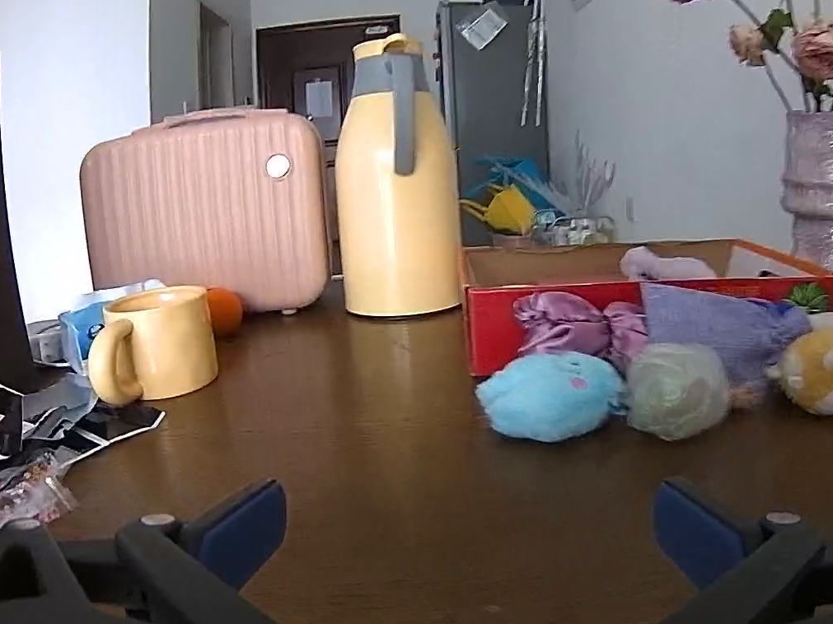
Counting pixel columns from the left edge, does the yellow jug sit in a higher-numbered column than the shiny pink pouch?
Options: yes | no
no
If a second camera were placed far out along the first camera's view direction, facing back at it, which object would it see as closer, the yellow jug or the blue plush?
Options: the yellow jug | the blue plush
the yellow jug
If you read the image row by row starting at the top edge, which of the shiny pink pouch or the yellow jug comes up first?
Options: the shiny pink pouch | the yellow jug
the yellow jug
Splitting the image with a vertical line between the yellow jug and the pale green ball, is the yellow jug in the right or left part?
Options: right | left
left
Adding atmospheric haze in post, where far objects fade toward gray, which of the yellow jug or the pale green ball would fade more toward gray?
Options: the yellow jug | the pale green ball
the yellow jug
